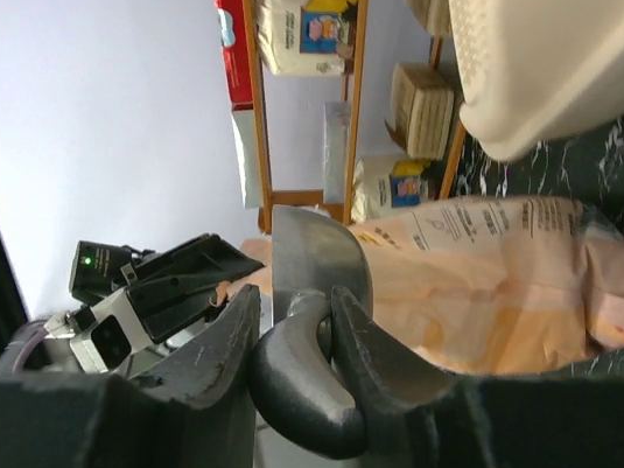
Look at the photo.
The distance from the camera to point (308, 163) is 95.5 cm.
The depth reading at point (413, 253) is 28.8 cm.
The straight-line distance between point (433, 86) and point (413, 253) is 41.4 cm.
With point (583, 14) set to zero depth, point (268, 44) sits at 36.0 cm.
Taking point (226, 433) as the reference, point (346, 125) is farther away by 58.7 cm.
